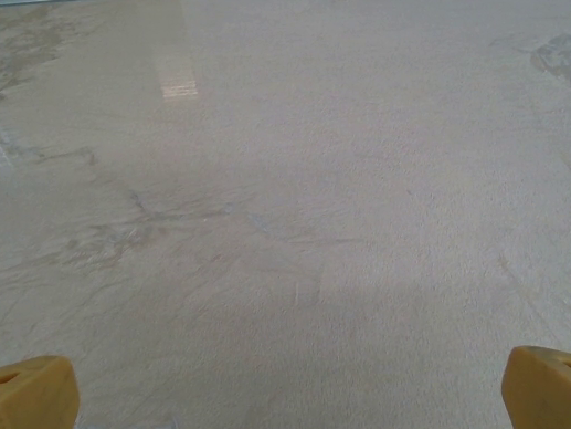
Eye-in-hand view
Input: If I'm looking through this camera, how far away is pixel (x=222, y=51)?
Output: Approximately 30.5 cm.
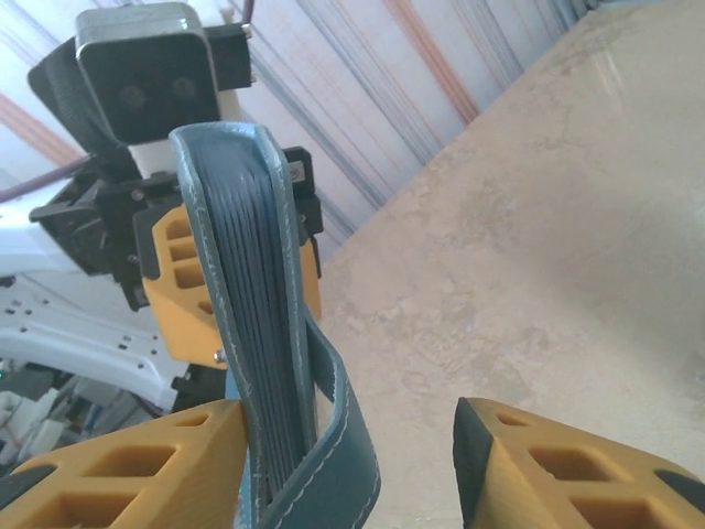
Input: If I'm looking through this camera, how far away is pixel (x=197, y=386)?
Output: Approximately 43.5 cm.
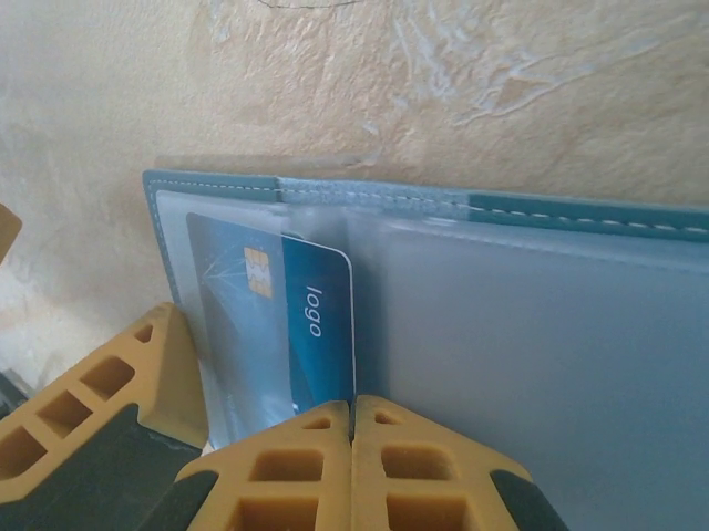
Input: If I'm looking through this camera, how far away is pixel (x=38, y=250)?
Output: Approximately 23.0 cm.
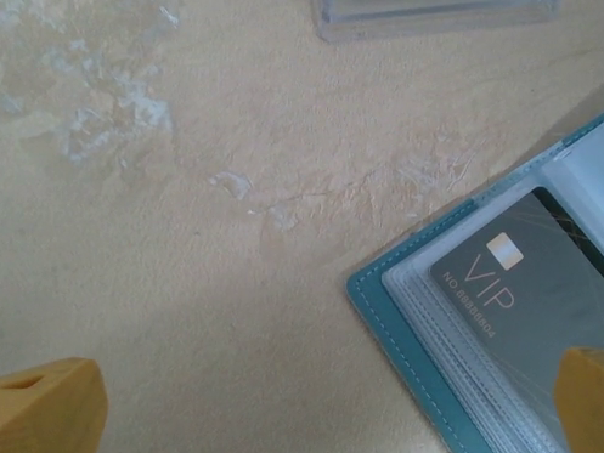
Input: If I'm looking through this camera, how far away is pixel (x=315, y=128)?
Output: Approximately 18.3 cm.
